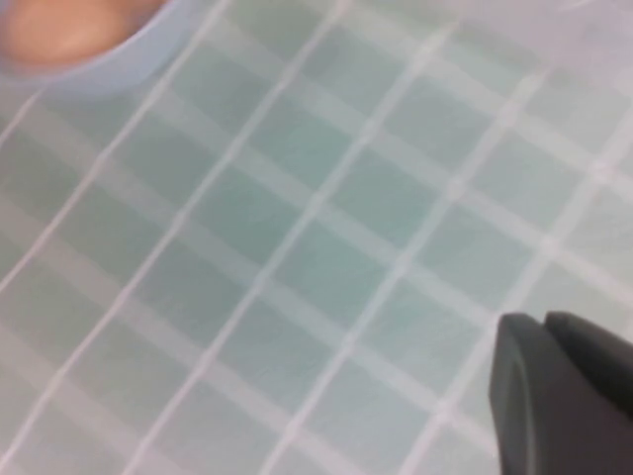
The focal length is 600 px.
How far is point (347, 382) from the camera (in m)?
0.255
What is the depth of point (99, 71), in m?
0.254
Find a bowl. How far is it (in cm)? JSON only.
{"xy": [126, 64], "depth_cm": 25.9}
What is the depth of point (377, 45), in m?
0.283
